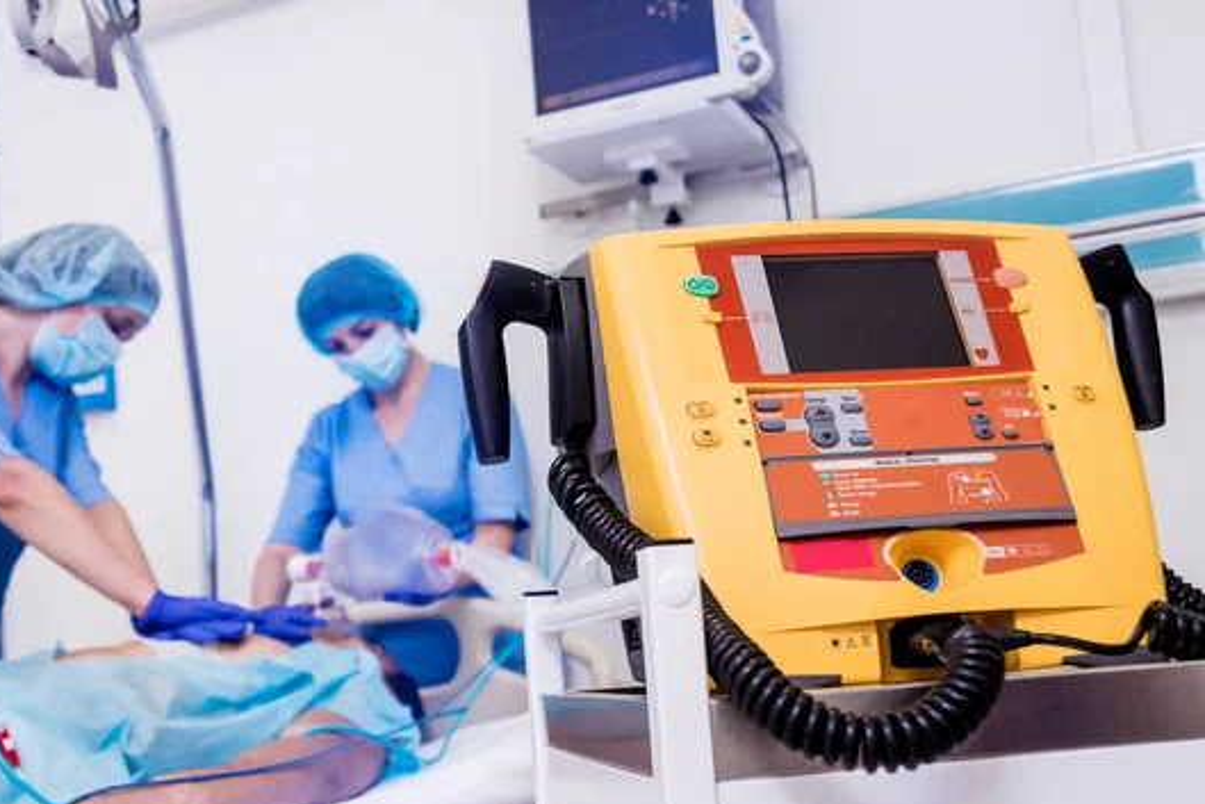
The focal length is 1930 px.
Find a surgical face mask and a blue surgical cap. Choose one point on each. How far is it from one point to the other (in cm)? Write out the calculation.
Surgical face mask: pixel (74, 351), depth ≈ 271.8 cm
Blue surgical cap: pixel (69, 272), depth ≈ 274.3 cm
Difference in the image plane ≈ 11.6 cm
Depth difference = 274.3 - 271.8 = 2.5 cm
Total distance = √(difference in the image plane² + depth difference²) = √(11.6² + 2.5²) = 11.9 cm
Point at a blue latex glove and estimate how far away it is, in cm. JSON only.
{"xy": [192, 620], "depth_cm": 277.0}
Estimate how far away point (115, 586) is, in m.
2.724
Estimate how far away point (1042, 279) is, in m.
1.827
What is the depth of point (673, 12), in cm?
282.2
